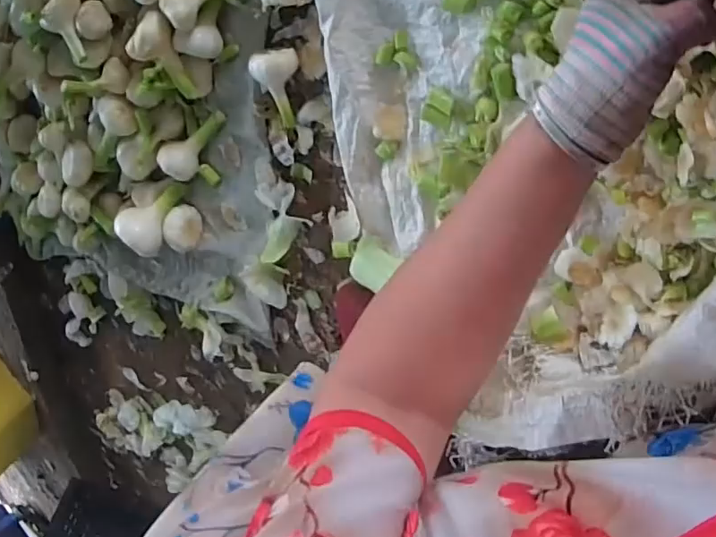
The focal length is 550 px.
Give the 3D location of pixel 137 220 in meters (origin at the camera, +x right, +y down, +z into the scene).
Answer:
(-0.273, -0.054, 0.637)

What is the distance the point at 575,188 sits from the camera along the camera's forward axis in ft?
0.847

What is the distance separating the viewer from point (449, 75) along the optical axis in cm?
46.3

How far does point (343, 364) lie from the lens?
0.968 feet

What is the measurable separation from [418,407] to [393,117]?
0.308 metres

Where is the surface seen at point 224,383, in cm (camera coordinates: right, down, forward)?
(-22.2, 18.8, 87.5)

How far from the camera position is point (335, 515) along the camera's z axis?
0.726 ft

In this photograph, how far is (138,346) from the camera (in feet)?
3.110

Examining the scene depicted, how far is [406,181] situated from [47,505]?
204.1cm

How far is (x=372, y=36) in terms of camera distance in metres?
0.477

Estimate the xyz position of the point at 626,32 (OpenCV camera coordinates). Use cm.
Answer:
(11.6, -10.5, 20.6)

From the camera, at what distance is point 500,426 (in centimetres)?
46.5

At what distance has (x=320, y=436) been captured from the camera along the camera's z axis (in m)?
0.268

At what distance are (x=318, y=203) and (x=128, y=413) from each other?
2.345 ft

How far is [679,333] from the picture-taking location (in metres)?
0.366
